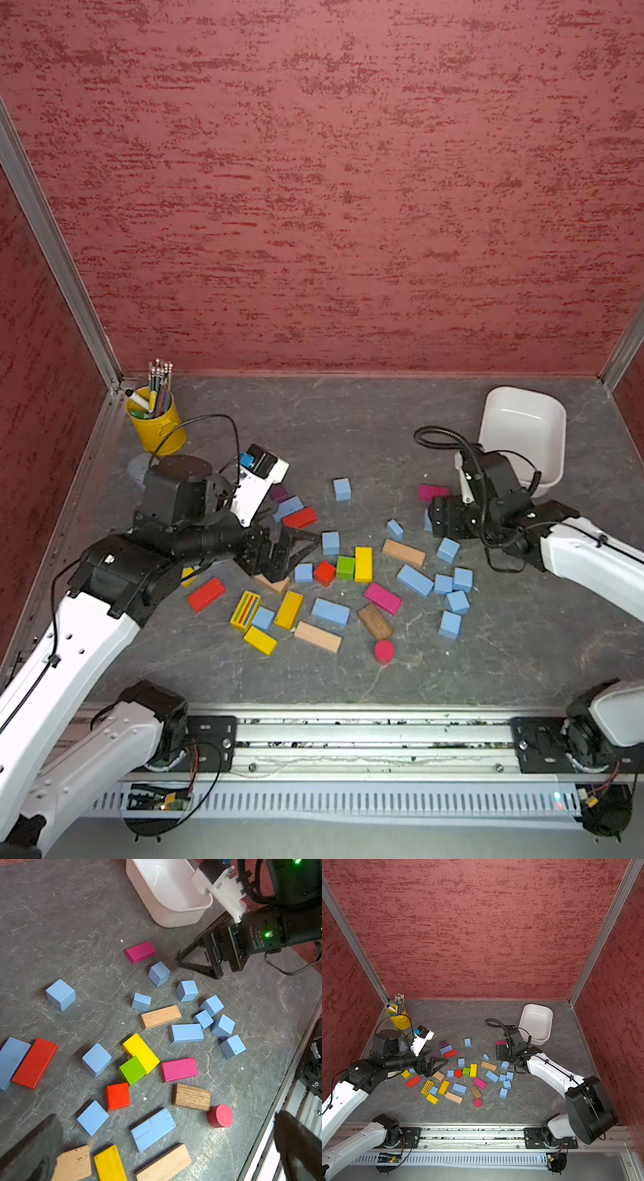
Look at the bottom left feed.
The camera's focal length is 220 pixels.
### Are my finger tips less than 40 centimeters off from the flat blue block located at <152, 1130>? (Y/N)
Y

